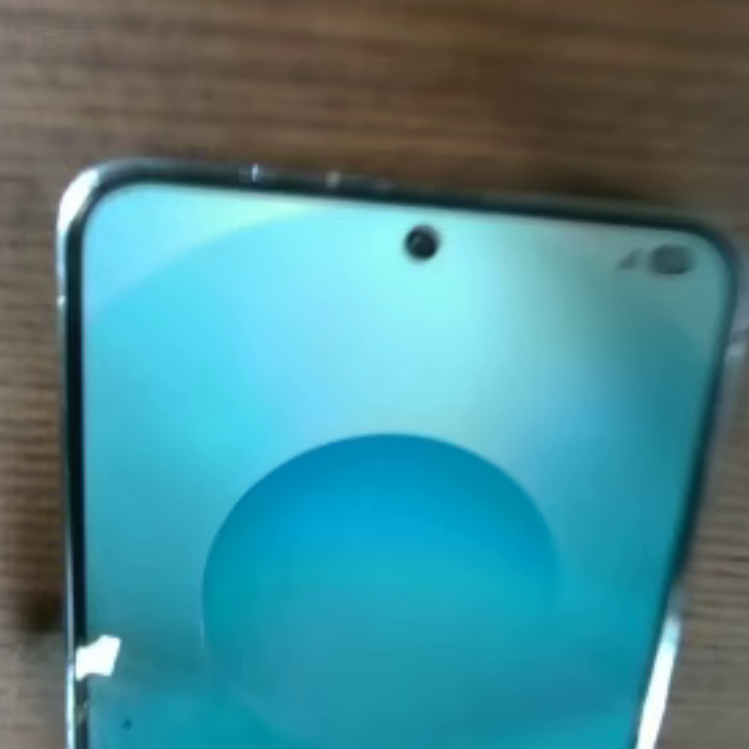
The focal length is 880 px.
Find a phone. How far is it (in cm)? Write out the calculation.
Pixel: (397, 386)
Edges: (69, 511), (693, 511)
Size in the image = 693 − 69 = 624 px
Physical size ≈ 7.0 cm
Depth = focal length × physical size ÷ size in the image = 880 × 7.0 ÷ 624 = 9.9 cm
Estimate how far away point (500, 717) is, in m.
0.107
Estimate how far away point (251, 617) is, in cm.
10.0
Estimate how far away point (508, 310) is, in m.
0.092
